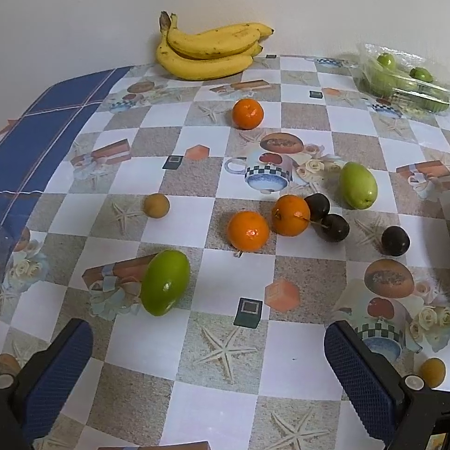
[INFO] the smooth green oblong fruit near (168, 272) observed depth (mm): 226
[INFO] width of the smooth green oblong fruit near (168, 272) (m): 0.035
